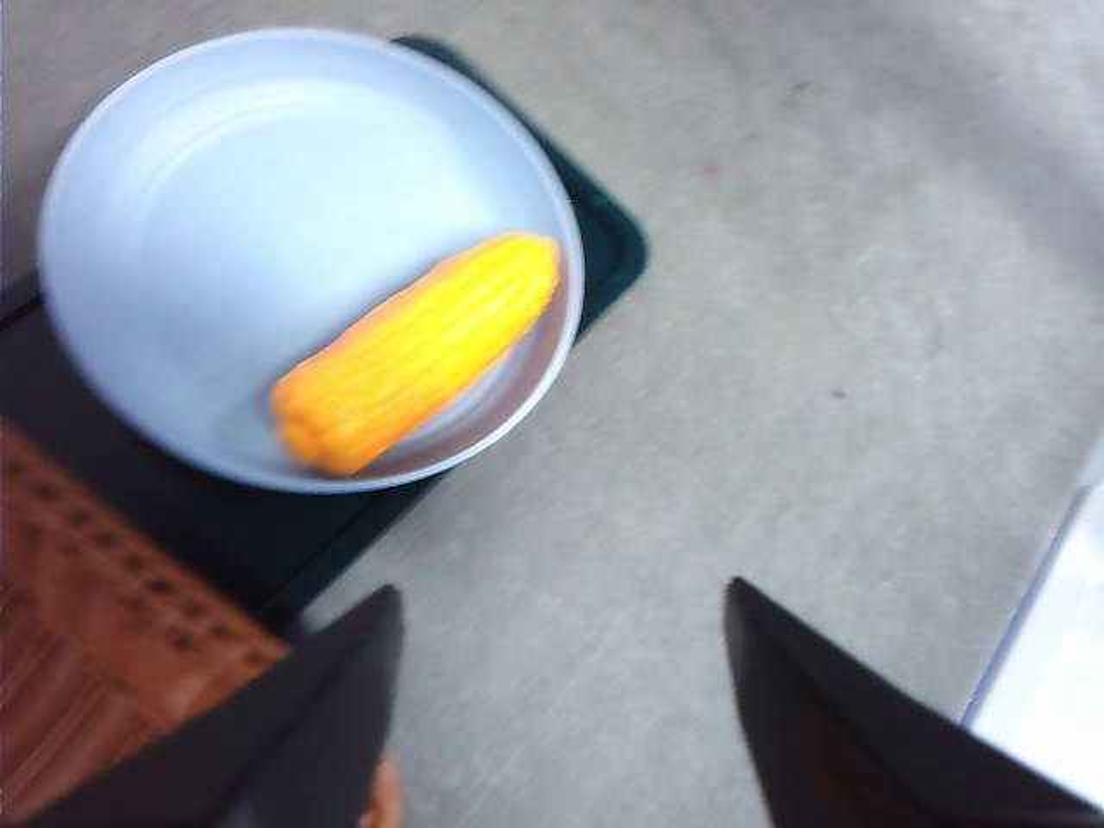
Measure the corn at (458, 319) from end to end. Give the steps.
Real span: about 13.6 cm
Opposite edges: (288, 448), (555, 246)
Span in the image = sqrt((555 - 288)^2 + (448 - 246)^2) = 335 px
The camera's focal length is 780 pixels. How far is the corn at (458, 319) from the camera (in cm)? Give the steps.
Distance from the camera = focal length * real span / span in the image = 780 * 13.6 / 335 = 31.7 cm
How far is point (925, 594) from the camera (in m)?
0.367
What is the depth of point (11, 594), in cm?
26.1
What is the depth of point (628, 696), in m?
0.317
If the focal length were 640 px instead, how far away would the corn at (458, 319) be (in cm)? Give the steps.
Distance from the camera = focal length * real span / span in the image = 640 * 13.6 / 335 = 26.0 cm
